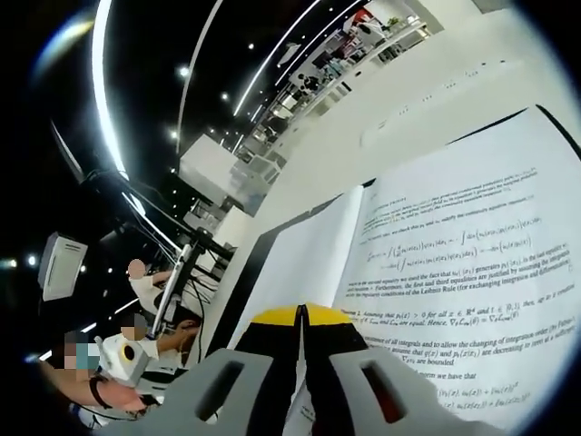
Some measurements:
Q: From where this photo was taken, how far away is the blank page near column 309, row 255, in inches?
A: Its depth is about 8.1in.
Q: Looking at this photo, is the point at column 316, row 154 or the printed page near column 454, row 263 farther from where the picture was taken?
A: My answer is the point at column 316, row 154.
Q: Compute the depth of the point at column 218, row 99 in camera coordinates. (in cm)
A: 357.5cm, roughly.
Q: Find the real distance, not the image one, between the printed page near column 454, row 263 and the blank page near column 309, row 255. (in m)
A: roughly 0.150m
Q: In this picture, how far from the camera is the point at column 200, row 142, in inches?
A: It's roughly 162.0in from the lens.
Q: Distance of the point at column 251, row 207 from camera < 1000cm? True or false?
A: True.
